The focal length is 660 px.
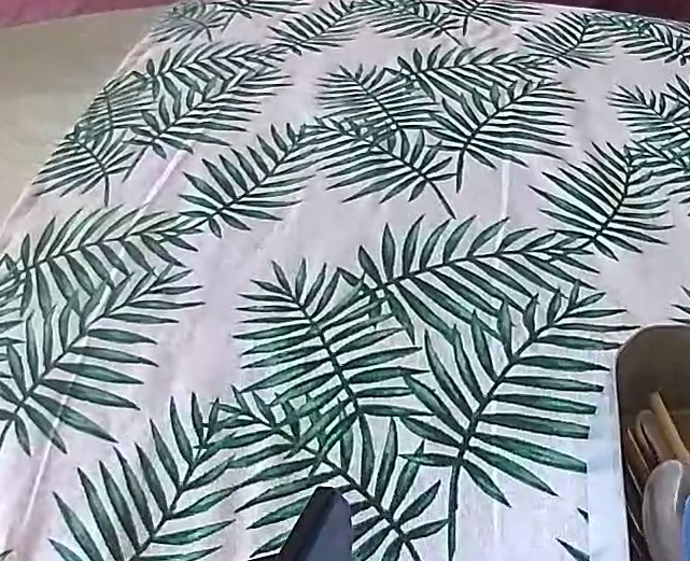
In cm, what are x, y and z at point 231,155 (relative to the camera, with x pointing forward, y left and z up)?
(40.5, 7.2, 7.7)

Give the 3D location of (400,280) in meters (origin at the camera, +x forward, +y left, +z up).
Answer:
(0.318, -0.027, 0.000)

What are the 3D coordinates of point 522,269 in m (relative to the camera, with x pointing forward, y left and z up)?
(0.317, -0.087, 0.006)

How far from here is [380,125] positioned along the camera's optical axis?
417 millimetres

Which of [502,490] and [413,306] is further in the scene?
[413,306]

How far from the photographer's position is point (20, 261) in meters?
0.356

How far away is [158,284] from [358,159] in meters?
0.139

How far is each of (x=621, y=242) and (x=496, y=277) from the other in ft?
0.242

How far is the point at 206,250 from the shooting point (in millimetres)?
345

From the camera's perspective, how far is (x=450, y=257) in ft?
1.071

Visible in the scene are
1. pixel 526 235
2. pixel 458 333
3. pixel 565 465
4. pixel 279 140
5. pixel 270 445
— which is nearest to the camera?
pixel 565 465

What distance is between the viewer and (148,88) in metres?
0.483

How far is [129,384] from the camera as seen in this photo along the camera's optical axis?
0.947 feet

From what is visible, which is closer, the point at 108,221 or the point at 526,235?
the point at 526,235

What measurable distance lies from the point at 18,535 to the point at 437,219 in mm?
256

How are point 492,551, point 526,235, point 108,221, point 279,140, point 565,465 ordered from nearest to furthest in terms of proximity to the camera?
point 492,551
point 565,465
point 526,235
point 108,221
point 279,140

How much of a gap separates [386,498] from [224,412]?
7.9 cm

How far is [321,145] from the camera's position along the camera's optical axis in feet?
1.325

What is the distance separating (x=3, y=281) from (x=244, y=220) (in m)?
0.147

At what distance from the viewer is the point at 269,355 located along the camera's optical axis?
11.54 inches

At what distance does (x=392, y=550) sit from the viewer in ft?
0.737

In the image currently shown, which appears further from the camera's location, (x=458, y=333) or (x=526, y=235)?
(x=526, y=235)

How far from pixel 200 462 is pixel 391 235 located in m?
0.152
